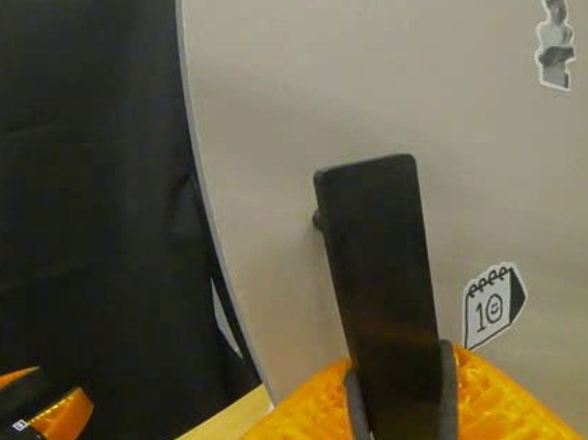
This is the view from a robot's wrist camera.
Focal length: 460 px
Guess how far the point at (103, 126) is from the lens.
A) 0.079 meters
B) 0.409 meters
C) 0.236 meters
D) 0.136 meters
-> B) 0.409 meters
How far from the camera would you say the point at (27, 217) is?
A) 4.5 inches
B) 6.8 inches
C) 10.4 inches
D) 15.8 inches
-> D) 15.8 inches
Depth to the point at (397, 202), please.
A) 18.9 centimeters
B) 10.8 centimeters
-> B) 10.8 centimeters
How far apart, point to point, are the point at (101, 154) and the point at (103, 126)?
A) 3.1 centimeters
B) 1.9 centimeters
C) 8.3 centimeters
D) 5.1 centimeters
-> A) 3.1 centimeters
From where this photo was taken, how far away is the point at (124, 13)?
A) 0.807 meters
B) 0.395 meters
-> B) 0.395 meters
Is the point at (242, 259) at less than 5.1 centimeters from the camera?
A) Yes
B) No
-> B) No
